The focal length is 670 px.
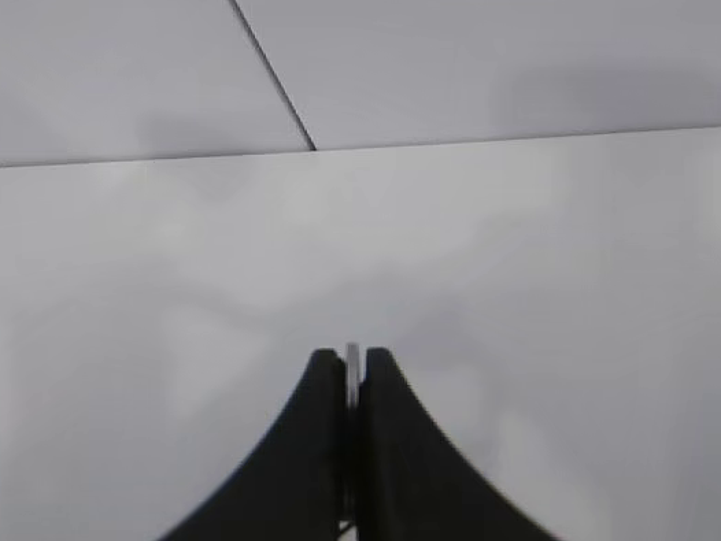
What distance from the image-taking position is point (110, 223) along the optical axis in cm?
37.5

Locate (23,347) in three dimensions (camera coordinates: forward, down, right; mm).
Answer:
(344, 39, -171)

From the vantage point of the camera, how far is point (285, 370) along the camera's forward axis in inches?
11.24

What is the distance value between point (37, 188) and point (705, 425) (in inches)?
14.99

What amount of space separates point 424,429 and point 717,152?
24.0 cm

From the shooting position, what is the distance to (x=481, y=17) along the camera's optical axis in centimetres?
26.0

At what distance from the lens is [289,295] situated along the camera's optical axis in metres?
0.308

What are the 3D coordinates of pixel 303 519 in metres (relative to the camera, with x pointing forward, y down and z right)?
(0.070, 0.026, -0.006)

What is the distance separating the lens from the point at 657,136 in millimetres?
288

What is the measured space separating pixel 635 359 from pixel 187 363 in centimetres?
18.7

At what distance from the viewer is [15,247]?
392 mm

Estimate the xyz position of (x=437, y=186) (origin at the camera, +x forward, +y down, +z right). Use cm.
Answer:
(31.4, -3.9, 3.6)

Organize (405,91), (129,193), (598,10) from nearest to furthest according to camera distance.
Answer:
(598,10)
(405,91)
(129,193)

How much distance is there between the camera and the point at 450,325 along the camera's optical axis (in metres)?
0.272

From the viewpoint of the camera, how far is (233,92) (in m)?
0.332

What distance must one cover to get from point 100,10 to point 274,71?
0.083m

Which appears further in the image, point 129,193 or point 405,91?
point 129,193

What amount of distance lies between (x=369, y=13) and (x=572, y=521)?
0.661ft

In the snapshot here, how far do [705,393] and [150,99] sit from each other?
0.289 m

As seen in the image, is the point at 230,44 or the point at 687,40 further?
the point at 230,44

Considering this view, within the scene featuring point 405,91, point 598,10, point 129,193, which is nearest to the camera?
point 598,10

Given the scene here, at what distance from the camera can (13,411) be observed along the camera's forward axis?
0.323 m

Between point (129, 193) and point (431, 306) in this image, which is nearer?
point (431, 306)
